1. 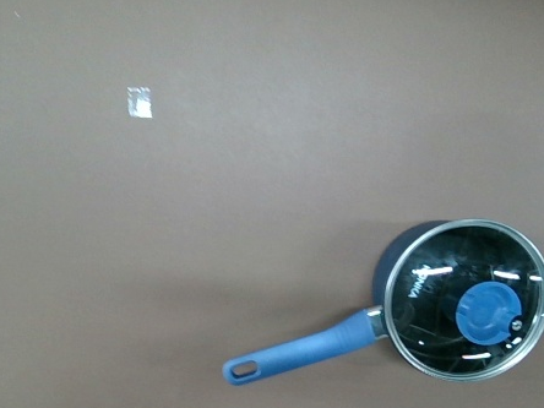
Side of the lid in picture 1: right.
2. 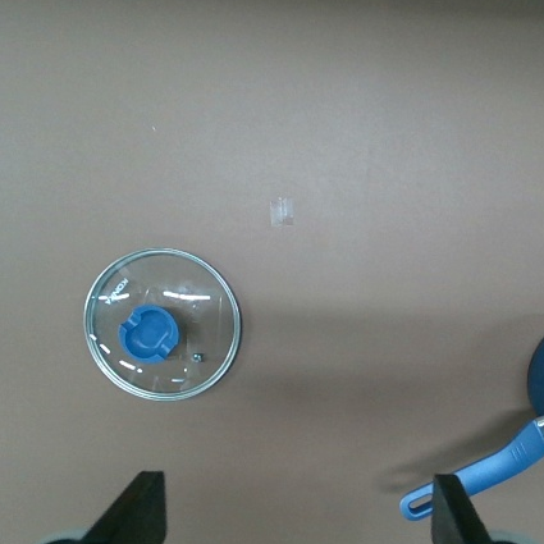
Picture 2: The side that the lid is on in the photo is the left.
